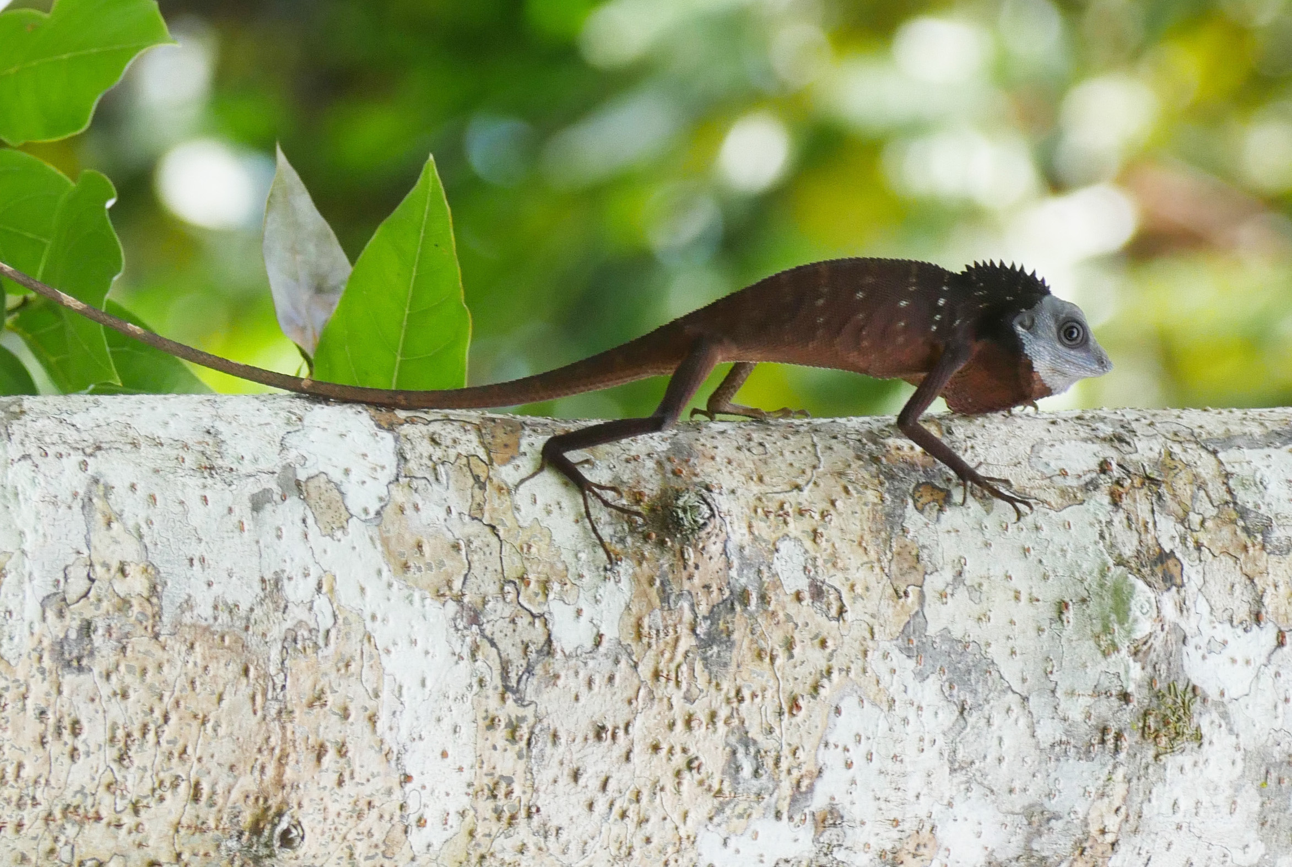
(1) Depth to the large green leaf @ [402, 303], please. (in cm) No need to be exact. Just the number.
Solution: 37
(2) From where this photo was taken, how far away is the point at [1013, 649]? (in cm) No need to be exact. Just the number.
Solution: 32
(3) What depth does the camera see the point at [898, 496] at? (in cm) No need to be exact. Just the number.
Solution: 33
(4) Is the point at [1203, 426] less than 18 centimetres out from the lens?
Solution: nope
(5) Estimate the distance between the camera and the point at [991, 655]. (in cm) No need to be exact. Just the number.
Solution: 32
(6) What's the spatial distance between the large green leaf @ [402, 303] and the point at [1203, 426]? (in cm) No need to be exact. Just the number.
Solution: 17
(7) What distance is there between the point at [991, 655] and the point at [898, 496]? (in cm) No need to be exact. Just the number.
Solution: 3
